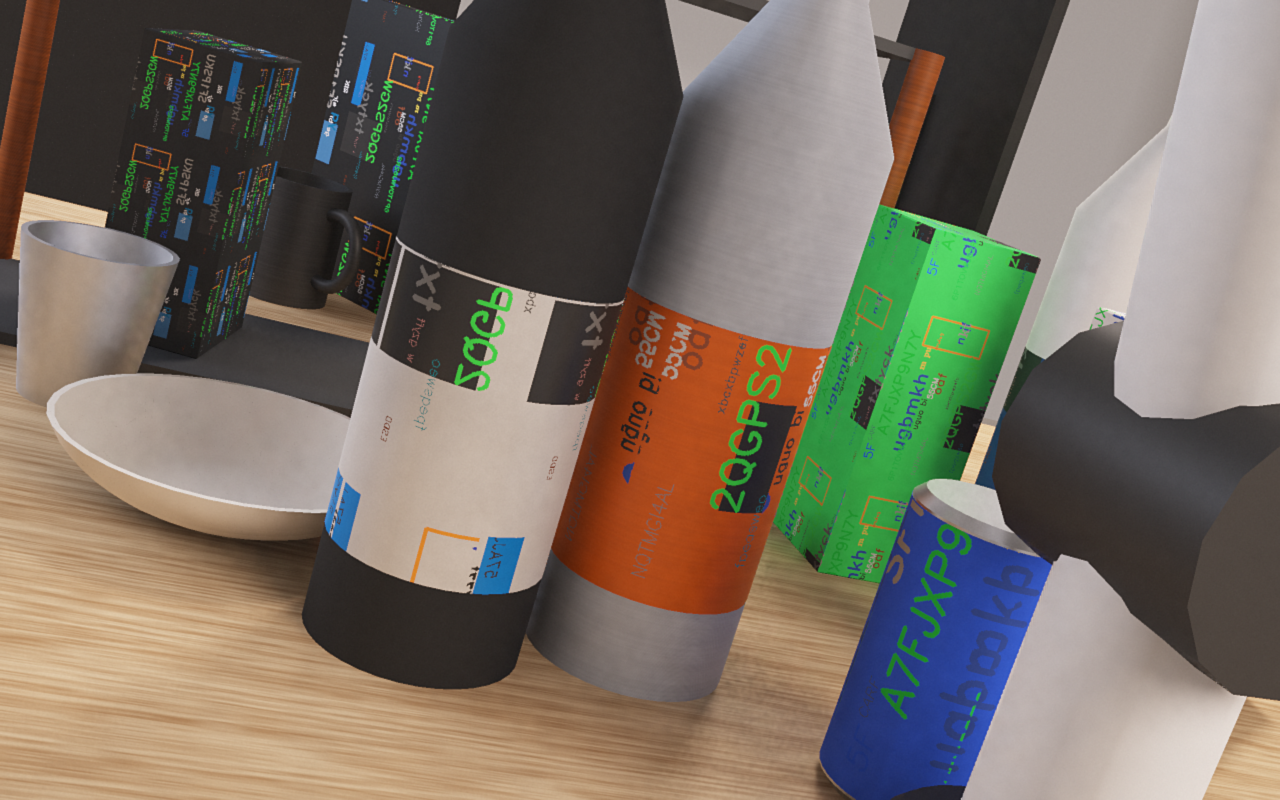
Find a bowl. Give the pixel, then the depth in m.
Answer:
(205, 451), 0.664 m

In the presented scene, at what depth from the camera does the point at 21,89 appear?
0.852 meters

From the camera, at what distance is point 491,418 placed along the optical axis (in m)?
0.488

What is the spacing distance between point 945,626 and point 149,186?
1.687 ft

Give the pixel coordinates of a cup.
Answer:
(85, 303)

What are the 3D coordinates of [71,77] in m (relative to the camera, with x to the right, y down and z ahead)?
(-1.527, -0.866, 3.704)

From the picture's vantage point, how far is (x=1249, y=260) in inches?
14.16

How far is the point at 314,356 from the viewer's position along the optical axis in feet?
2.868

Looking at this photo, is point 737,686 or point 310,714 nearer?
point 310,714

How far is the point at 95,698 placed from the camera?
0.443 m

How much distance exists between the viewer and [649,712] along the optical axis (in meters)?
0.548

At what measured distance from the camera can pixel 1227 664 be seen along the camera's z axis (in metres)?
0.369

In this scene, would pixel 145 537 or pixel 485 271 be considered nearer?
pixel 485 271

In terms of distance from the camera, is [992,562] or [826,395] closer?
[992,562]

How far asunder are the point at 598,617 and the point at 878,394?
0.859 ft

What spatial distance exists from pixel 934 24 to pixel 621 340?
0.771 m

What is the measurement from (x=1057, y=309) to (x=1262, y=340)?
0.356 metres

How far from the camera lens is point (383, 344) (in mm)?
500

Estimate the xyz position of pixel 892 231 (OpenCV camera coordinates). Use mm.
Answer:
(141, -94, 773)
